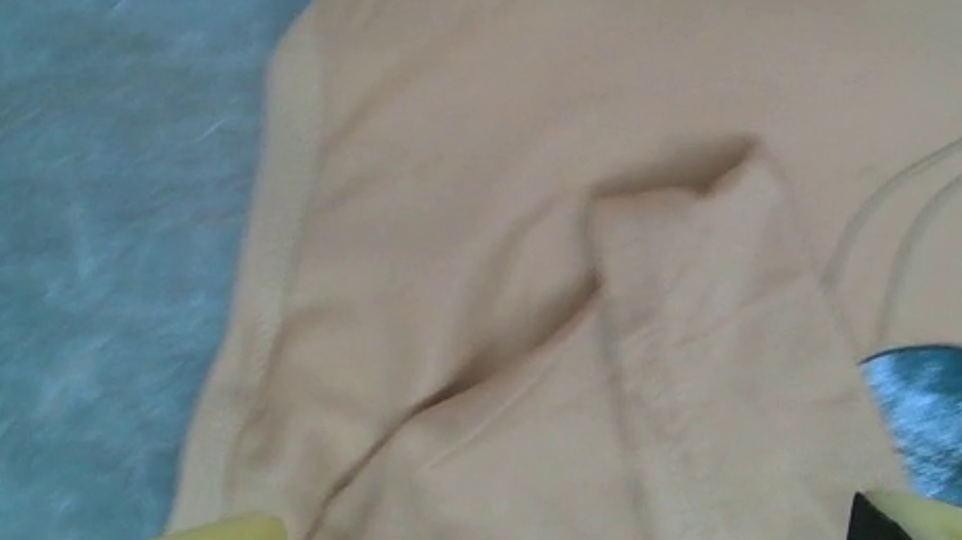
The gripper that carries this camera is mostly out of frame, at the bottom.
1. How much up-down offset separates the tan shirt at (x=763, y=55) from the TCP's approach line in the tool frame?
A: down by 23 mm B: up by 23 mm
B
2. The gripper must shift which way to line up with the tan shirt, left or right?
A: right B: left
A
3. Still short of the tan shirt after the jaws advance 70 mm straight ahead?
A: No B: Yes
B
